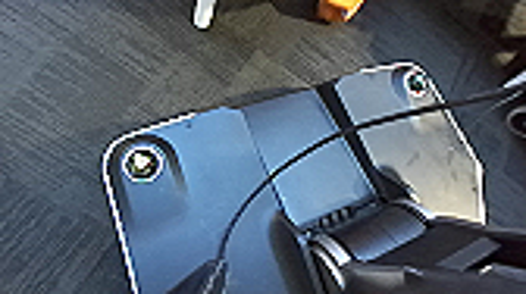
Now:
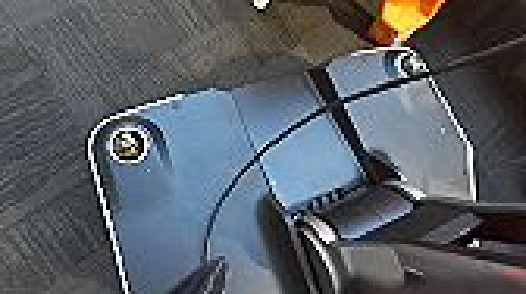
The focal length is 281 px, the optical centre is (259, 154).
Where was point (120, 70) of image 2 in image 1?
[88, 143]
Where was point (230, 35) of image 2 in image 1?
[185, 67]
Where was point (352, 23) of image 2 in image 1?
[298, 10]
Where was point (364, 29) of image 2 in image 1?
[312, 12]
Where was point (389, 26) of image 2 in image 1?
[337, 5]
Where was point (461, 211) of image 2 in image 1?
[477, 235]
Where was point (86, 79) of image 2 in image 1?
[57, 166]
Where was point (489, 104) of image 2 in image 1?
[449, 45]
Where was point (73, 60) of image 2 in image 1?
[36, 152]
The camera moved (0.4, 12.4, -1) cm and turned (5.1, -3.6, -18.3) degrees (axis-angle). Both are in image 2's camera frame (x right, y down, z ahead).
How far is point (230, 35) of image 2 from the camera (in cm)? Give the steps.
In image 1: (185, 67)
Lens distortion: small
Corrected for the turn = (185, 67) rotated by (-5.1, 3.6, 18.3) degrees = (231, 79)
Disparity in y = 79 - 35 = 44 px
Pixels from centre = 79 - 154 = -75 px
Depth = (focal length * move down - pixels from centre * move ahead) / disparity = (281 * 12.4 - (-75) * (-1)) / 44 = (3484.4 - 75) / 44 = 3409.4 / 44 = 77.5 cm
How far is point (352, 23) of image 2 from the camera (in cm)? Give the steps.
In image 1: (298, 10)
Lens distortion: small
Corrected for the turn = (298, 10) rotated by (-5.1, 3.6, 18.3) degrees = (353, 59)
Disparity in y = 59 - 23 = 36 px
Pixels from centre = 59 - 154 = -95 px
Depth = (focal length * move down - pixels from centre * move ahead) / disparity = (281 * 12.4 - (-95) * (-1)) / 36 = (3484.4 - 95) / 36 = 3389.4 / 36 = 94.2 cm
